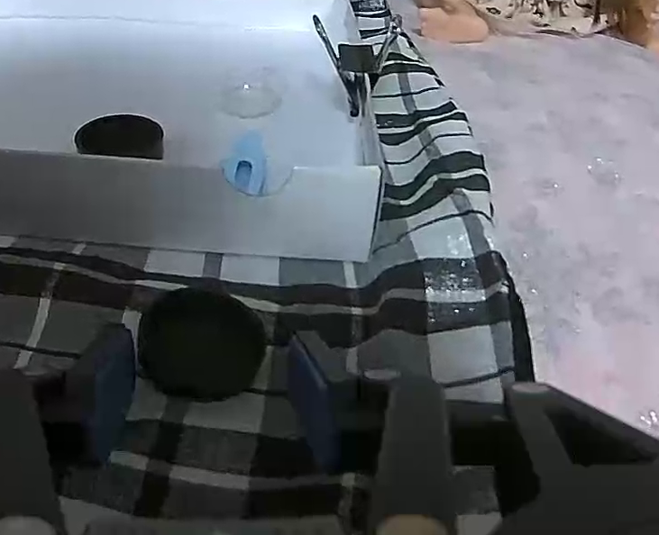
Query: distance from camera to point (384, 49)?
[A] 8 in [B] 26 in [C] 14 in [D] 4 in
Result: [C]
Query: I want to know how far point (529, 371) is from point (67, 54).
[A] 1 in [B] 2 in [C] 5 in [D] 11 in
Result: [D]
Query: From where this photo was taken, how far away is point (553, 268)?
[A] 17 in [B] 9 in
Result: [B]
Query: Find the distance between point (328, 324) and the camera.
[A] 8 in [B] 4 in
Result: [A]
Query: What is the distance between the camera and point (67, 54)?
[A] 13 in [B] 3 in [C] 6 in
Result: [A]
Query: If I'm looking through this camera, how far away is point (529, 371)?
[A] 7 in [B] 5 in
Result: [A]
